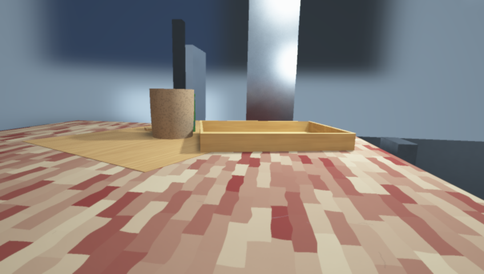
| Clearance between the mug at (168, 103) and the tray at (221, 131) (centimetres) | 1.4 |
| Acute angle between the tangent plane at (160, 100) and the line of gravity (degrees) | 0 |
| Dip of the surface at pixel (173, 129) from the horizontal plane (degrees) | 87 |
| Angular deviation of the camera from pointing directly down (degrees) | 80 |
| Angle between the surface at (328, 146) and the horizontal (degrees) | 90 |
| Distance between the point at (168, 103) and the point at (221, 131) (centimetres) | 15.5 |
